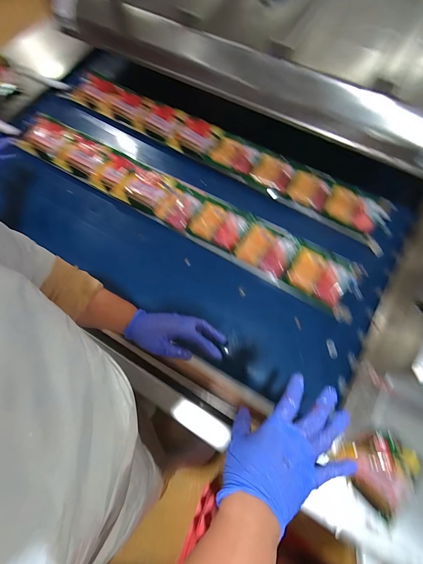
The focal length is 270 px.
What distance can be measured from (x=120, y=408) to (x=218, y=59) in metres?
0.804

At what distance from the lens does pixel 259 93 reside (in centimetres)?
69.1

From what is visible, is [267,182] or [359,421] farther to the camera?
[267,182]

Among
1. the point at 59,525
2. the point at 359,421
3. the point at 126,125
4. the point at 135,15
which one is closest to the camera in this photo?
the point at 59,525

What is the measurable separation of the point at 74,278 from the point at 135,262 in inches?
11.60

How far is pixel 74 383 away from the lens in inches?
10.79

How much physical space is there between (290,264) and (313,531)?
1.024 m

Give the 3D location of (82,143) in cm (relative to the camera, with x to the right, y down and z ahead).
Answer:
(-38.9, -41.6, 81.8)

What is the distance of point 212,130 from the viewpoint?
832 millimetres

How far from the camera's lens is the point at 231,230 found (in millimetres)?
727

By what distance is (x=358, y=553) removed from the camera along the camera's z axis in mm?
989

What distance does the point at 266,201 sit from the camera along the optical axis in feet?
2.521

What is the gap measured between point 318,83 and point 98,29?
2.076 ft

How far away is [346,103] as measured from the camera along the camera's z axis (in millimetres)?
619

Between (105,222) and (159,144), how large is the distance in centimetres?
30.3

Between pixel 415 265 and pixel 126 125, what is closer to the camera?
pixel 415 265

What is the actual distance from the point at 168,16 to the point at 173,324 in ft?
2.509

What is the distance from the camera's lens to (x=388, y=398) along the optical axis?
55.8 centimetres

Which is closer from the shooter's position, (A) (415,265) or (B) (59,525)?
(B) (59,525)

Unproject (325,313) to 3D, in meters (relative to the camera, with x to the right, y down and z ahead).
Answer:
(0.275, 0.077, 0.653)

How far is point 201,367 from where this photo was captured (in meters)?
0.628

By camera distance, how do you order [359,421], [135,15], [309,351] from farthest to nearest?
[135,15]
[309,351]
[359,421]

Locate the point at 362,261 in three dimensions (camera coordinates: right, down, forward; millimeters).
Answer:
(398, -54, 713)
